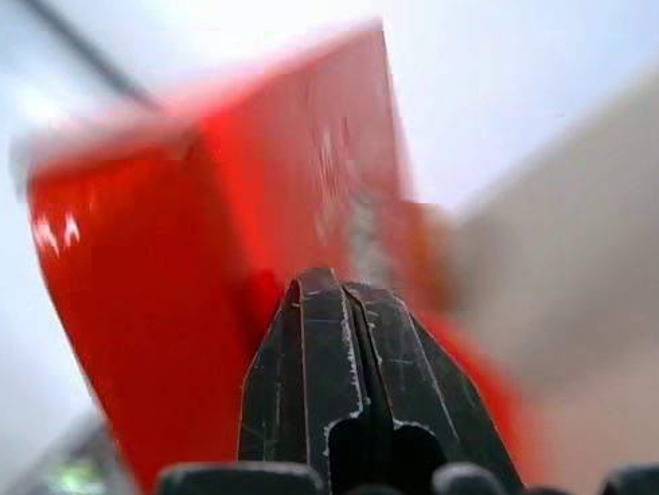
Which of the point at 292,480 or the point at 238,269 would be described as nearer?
the point at 292,480

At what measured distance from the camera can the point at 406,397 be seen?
0.07 meters

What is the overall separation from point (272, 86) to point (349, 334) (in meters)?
0.10

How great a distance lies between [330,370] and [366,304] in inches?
0.77

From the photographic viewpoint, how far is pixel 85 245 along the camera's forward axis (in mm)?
115

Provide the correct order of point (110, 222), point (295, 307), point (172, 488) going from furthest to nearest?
point (110, 222), point (295, 307), point (172, 488)

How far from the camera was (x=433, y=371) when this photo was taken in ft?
0.23

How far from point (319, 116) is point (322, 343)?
11.9cm

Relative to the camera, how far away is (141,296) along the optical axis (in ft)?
0.38

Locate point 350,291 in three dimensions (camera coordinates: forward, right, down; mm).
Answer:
(92, 4, 8)

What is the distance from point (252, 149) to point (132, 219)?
0.116 feet

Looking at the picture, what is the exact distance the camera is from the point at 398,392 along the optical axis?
0.07 metres

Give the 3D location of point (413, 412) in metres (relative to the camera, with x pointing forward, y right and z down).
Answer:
(0.063, 0.010, 0.020)

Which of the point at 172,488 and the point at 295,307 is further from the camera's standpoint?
the point at 295,307

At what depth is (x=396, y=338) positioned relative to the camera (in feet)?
0.24

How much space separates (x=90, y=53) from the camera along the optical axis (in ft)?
2.69

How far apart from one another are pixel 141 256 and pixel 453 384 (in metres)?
0.08

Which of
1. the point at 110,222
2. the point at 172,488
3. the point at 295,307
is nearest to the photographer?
the point at 172,488

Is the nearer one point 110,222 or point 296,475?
point 296,475

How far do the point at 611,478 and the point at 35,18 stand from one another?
3.201 feet

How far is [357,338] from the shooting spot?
2.93 inches

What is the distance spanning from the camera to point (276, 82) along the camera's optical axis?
0.16 meters

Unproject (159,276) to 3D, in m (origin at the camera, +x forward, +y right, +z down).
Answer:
(0.116, -0.038, 0.006)
